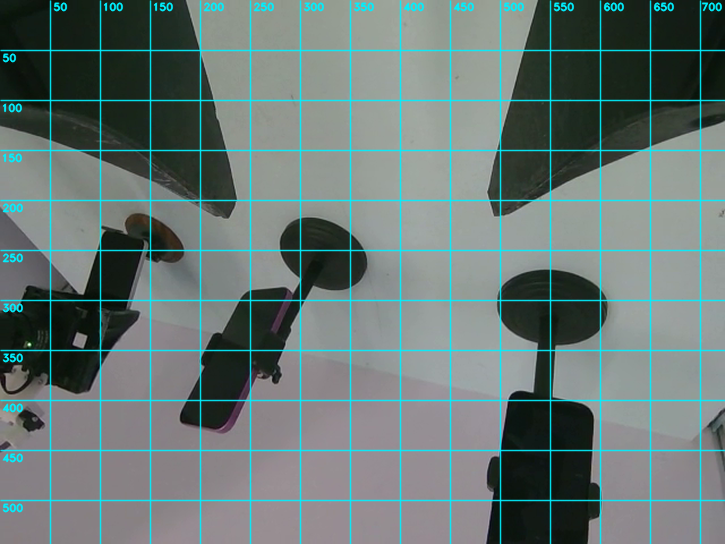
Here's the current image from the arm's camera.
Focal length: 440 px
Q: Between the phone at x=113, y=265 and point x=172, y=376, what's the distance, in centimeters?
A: Roughly 26.8 cm in a straight line.
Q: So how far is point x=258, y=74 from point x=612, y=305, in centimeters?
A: Close to 42.1 cm.
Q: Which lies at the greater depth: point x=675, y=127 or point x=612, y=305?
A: The farther one is point x=612, y=305.
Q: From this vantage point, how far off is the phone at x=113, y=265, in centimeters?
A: Looks like 59.6 cm.
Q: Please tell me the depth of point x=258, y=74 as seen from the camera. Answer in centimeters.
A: Around 40.3 cm.
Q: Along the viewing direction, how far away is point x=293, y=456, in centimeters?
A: It's 64.8 cm away.
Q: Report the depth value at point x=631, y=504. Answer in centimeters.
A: Point x=631, y=504 sits about 54.2 cm away.
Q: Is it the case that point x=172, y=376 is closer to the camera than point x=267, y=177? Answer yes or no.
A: no
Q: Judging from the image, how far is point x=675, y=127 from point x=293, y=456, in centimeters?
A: I get 66.2 cm.
